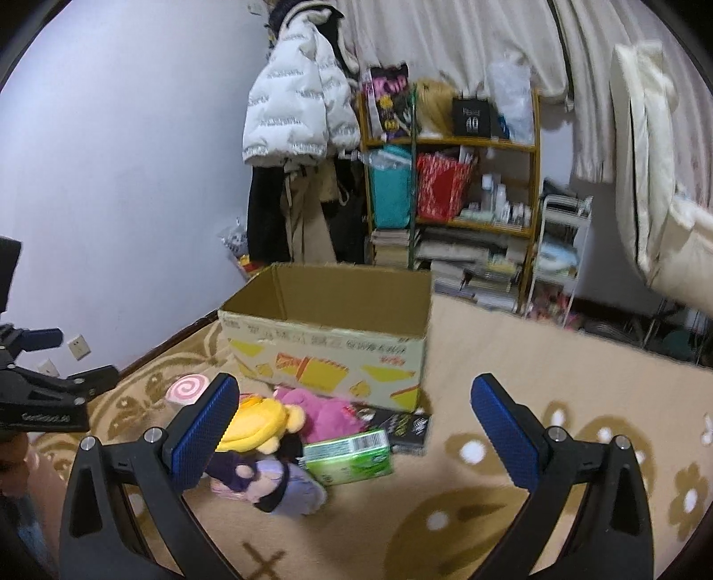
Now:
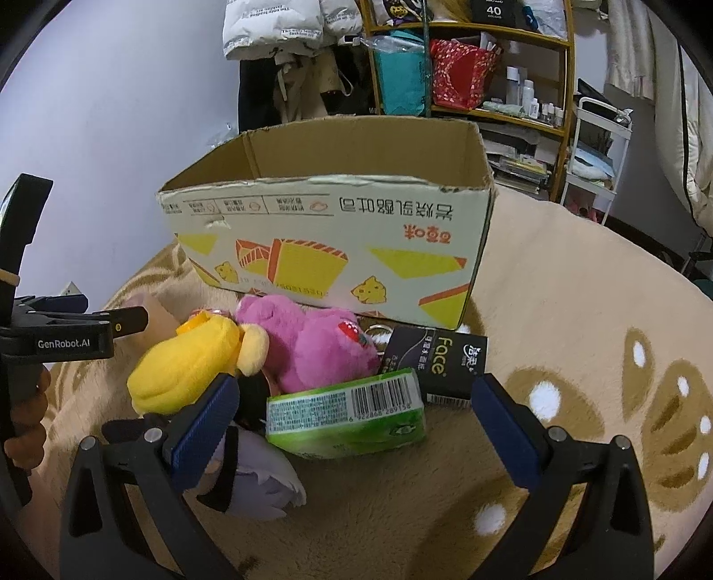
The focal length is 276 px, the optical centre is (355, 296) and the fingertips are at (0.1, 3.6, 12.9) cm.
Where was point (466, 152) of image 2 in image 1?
[421, 304]
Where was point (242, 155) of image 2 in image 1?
[271, 283]
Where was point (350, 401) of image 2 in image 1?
[351, 444]
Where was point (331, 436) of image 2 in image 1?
[340, 462]
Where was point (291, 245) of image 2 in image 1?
[315, 361]
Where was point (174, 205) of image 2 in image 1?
[234, 322]
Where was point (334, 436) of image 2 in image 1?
[342, 461]
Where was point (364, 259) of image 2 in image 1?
[358, 372]
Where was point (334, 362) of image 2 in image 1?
[340, 427]
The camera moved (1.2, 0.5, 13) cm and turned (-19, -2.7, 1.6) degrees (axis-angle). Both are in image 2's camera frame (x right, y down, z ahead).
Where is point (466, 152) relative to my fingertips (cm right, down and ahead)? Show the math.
Match in image 1: (421, 304)
Lens distortion: too large to triangulate
Depth ≈ 20.7 cm
Right of the camera ≈ 9.9 cm
Down from the camera ≈ -12.8 cm
Offset = (right, down, depth) - fingertips = (9.9, -12.8, 20.7) - (0.1, 3.6, 12.9) = (9.8, -16.4, 7.8) cm
Between the fingers? no
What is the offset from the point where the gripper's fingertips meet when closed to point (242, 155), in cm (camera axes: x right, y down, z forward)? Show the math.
Match in image 1: (271, 283)
Lens distortion: too large to triangulate
Depth ≈ 26.3 cm
Right of the camera ≈ -12.7 cm
Down from the camera ≈ -15.9 cm
Offset = (right, down, depth) - fingertips = (-12.7, -15.9, 26.3) - (0.1, 3.6, 12.9) = (-12.8, -19.5, 13.4) cm
Between the fingers? no
